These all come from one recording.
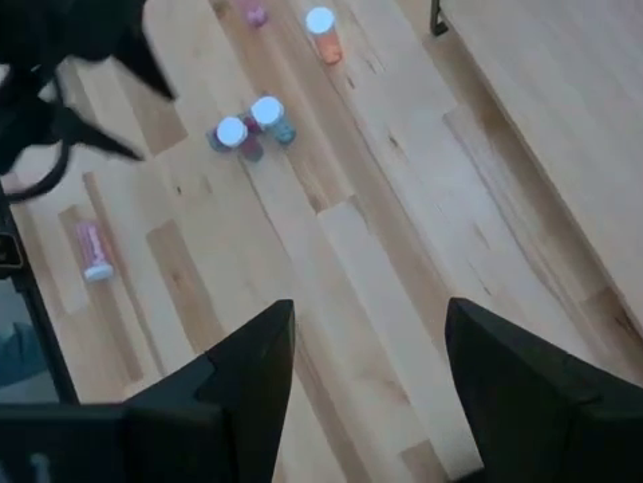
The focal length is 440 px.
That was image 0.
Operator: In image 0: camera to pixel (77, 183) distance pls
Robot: Close to 499 millimeters.
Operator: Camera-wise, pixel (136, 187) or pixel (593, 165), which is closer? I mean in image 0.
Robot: That would be pixel (593, 165).
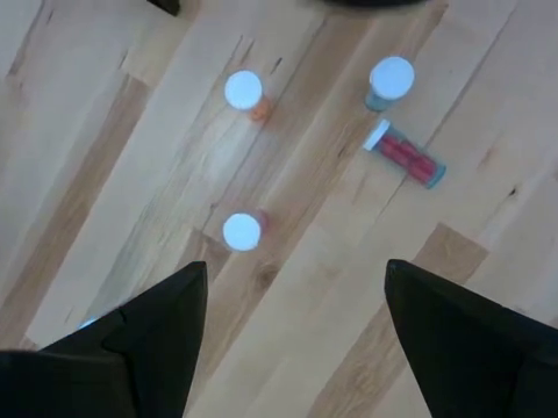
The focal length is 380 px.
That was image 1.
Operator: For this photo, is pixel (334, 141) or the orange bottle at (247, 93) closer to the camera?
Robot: Closer: the orange bottle at (247, 93)
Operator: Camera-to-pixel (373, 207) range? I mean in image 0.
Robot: Approximately 429 millimeters.
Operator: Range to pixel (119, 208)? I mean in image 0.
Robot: It's 484 millimeters away.
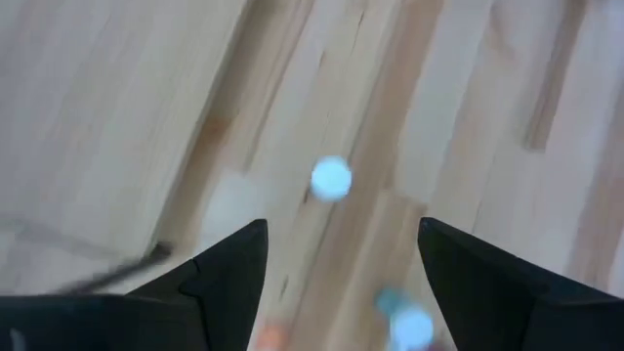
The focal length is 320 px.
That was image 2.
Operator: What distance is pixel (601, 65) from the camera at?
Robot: That's 292 millimeters.
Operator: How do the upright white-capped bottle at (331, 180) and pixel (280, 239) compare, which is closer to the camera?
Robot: The upright white-capped bottle at (331, 180).
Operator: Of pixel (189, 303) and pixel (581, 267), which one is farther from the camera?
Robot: Pixel (581, 267) is the farther one.
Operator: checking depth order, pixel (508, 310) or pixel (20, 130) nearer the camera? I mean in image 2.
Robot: It looks like pixel (508, 310) is nearer.
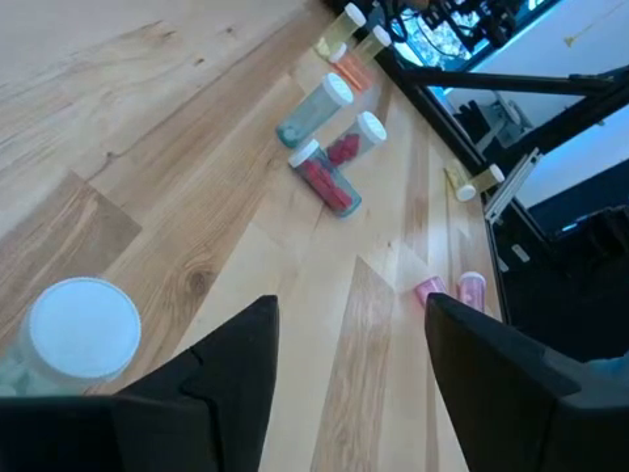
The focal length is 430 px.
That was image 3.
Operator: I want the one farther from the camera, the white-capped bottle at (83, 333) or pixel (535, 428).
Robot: The more distant is the white-capped bottle at (83, 333).
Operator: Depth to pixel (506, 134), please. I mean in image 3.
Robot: Approximately 729 millimeters.
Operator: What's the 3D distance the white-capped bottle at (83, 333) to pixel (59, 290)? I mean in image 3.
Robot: Straight line: 12 millimeters.
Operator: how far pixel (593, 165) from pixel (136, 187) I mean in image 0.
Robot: Straight line: 449 millimeters.
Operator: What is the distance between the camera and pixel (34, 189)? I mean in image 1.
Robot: The camera is 340 millimeters from pixel (34, 189).
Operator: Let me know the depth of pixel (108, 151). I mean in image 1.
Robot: The camera is 331 millimeters from pixel (108, 151).
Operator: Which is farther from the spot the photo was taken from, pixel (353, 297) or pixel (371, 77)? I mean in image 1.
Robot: The farther one is pixel (353, 297).
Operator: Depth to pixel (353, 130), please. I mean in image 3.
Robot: Around 321 millimeters.
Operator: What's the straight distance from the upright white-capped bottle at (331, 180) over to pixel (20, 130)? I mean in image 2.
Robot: Estimated: 211 millimeters.
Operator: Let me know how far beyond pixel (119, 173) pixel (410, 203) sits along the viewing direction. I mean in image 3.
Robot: The gap is 259 millimeters.
